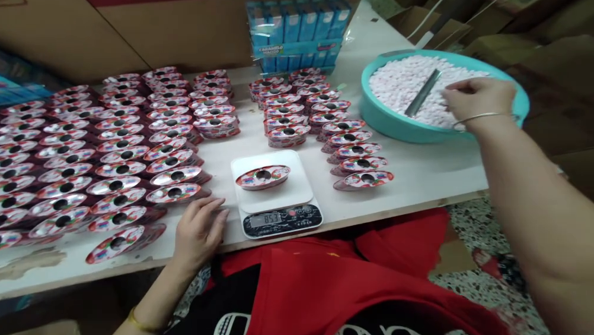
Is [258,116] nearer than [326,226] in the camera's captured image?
No

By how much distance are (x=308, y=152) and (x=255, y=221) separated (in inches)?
8.64

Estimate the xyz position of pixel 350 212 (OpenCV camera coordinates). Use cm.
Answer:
(9.9, 11.2, 39.1)

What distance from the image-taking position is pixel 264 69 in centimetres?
45.8

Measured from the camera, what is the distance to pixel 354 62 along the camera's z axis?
20.98 inches

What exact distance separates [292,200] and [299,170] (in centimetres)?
7.5

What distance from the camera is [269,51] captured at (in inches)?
15.37

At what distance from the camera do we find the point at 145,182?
1.054 feet

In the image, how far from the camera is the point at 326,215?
0.38m

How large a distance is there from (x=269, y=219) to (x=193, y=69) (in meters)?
0.57

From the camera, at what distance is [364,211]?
0.40m

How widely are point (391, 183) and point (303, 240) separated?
0.791 feet

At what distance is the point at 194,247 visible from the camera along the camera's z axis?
0.27 m

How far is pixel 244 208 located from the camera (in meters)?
0.34

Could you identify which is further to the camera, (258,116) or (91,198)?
(258,116)

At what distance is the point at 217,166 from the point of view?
1.298 feet

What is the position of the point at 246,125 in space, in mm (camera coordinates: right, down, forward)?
(-129, -141, 441)

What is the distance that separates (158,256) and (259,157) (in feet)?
0.98

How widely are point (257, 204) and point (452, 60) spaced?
0.62m

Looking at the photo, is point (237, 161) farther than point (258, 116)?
No

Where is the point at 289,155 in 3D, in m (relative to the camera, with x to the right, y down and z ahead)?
(-0.019, -0.035, 0.382)
